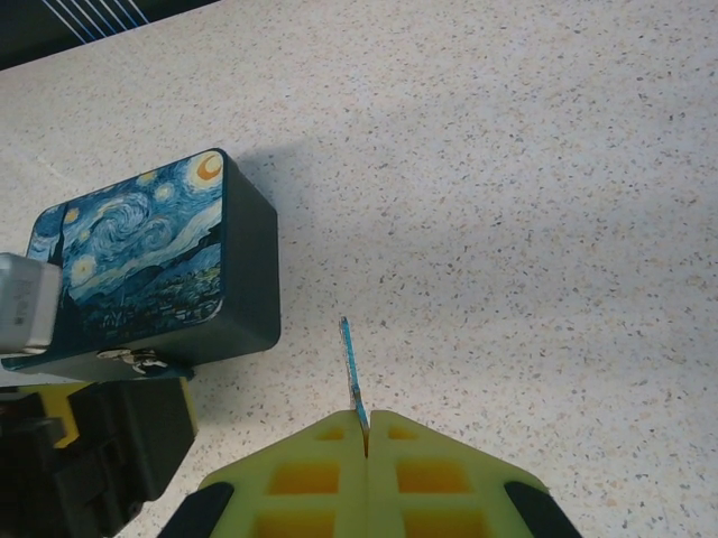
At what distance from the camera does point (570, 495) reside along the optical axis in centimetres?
22.4

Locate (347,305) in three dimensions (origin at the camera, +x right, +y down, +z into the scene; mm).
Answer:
(-9, 22, 308)

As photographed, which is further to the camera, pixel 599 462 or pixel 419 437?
pixel 599 462

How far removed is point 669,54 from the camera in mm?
305

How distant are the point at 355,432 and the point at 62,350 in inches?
10.68

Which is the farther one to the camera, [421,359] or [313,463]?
[421,359]

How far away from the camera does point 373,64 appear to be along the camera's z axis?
39.4 cm

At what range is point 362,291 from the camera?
30.8cm

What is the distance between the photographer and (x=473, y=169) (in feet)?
1.042

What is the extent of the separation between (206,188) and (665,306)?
0.939 ft

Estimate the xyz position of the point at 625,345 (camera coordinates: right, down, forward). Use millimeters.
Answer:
(148, 40, 243)

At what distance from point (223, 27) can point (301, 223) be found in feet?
0.995

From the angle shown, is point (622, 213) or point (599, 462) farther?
point (622, 213)

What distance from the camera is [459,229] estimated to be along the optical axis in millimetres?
303

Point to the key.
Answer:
(352, 370)

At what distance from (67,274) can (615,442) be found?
0.355 meters

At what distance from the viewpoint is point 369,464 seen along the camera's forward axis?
0.069 meters

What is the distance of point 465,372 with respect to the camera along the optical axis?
26.5 centimetres
